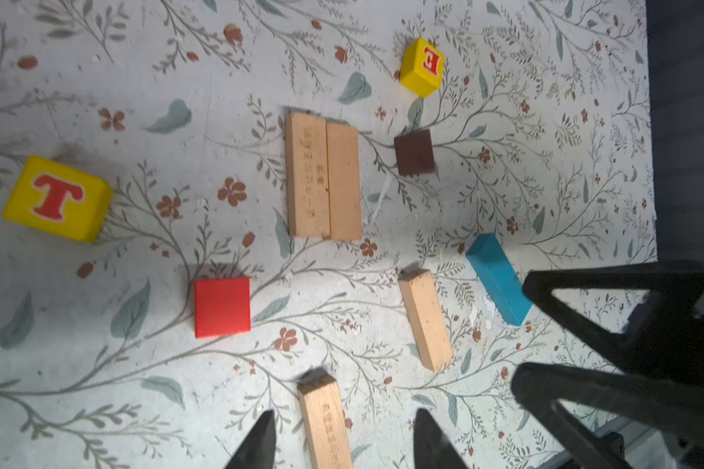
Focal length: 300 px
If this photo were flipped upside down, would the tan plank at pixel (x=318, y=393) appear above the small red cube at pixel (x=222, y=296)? Yes.
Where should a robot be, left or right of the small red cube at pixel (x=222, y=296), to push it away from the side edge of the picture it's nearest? Left.
